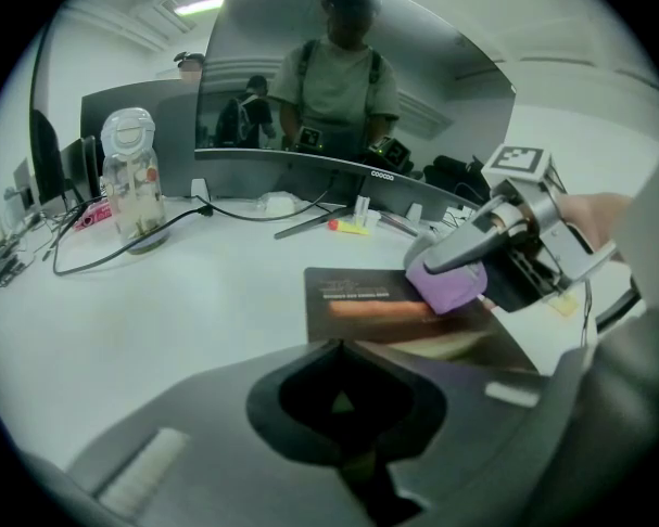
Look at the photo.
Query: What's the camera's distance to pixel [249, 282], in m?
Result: Approximately 0.158 m.
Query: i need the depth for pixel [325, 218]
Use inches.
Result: 11.5 in, roughly.
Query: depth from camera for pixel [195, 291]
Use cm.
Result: About 13.5 cm from the camera.
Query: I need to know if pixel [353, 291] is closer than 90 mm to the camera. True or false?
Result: false
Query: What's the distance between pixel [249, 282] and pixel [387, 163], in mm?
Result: The distance is about 278 mm.
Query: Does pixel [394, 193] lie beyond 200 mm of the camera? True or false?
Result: true
